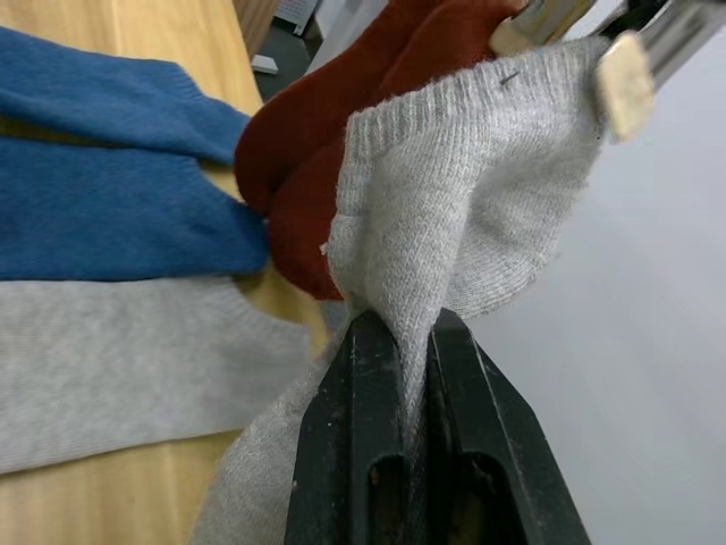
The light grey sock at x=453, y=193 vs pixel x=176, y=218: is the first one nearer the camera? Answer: Yep
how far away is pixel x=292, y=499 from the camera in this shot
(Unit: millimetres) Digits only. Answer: 56
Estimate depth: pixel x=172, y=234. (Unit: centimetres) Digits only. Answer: 23
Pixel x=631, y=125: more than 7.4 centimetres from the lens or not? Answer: Yep
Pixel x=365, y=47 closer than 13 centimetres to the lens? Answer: Nope
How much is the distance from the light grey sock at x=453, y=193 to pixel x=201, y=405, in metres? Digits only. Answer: 0.16
